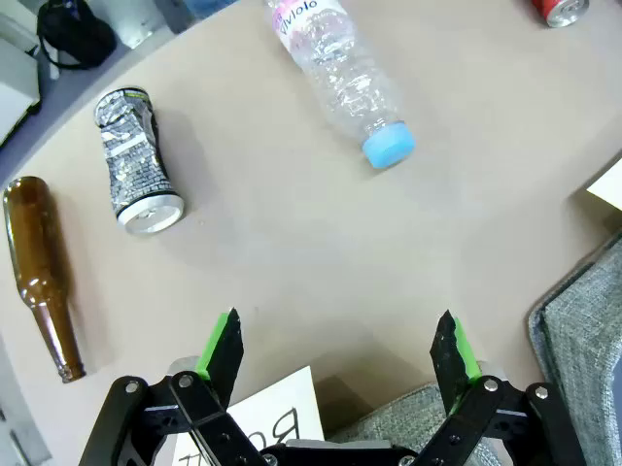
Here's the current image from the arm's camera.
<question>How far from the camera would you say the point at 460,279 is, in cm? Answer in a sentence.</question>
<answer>The point at 460,279 has a depth from the camera of 22.8 centimetres.</answer>
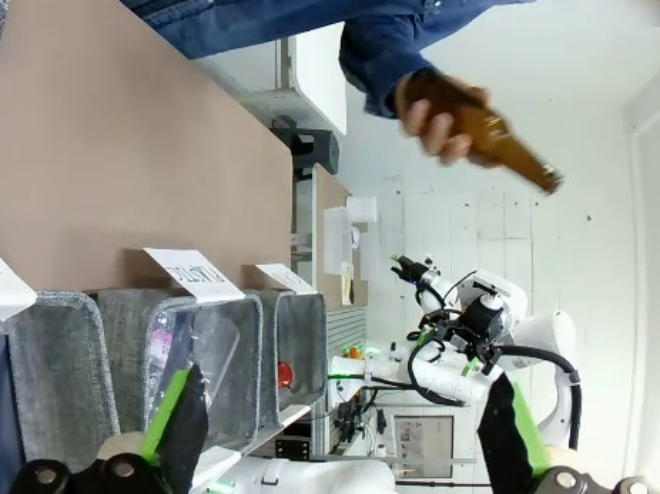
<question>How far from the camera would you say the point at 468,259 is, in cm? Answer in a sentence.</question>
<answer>The point at 468,259 has a depth from the camera of 350.1 centimetres.</answer>
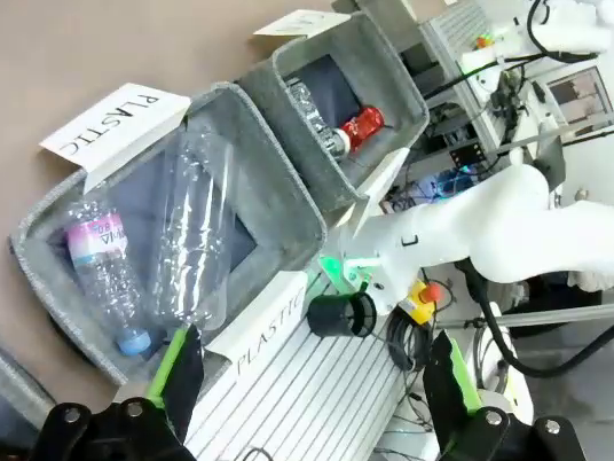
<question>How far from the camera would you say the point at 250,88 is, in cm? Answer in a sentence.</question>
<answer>The point at 250,88 has a depth from the camera of 49.2 centimetres.</answer>
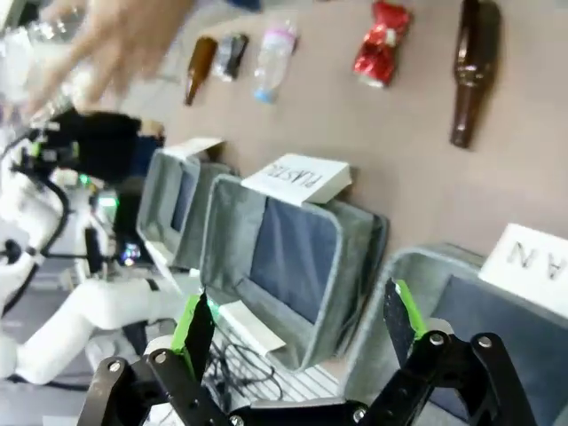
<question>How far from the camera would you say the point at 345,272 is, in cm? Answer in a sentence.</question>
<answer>The point at 345,272 has a depth from the camera of 36.4 centimetres.</answer>
